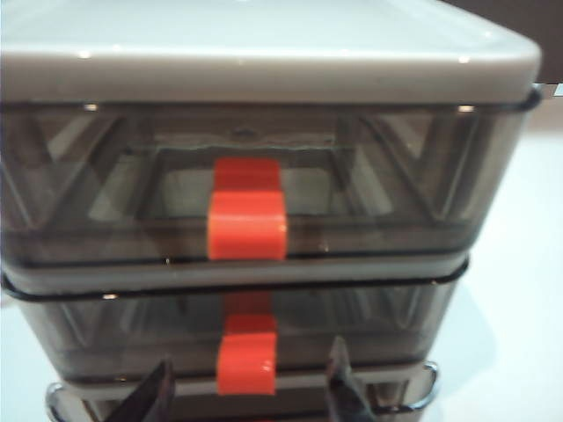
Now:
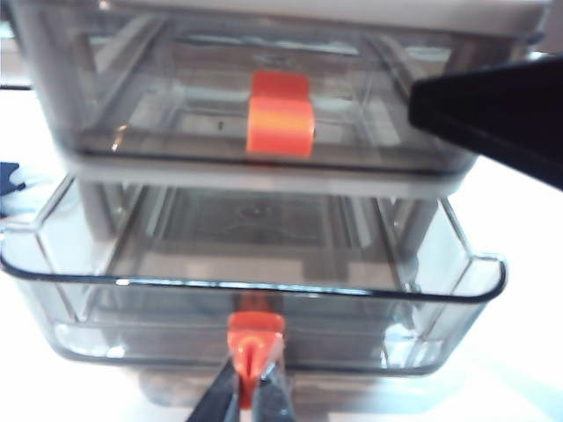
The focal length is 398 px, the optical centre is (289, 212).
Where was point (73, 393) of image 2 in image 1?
out of view
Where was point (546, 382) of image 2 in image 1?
out of view
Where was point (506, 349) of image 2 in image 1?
out of view
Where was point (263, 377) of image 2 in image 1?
on the gripper
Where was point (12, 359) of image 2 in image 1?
out of view
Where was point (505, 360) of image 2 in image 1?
out of view
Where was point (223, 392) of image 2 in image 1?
on the gripper
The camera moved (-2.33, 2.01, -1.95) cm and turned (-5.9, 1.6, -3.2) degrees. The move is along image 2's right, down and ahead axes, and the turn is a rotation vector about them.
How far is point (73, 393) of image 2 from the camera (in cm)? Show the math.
Same point in image 1: out of view, so can't triangulate
Depth by eye: about 16.6 cm
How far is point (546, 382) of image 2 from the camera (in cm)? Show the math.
Same point in image 1: out of view, so can't triangulate
Depth by eye: about 19.1 cm
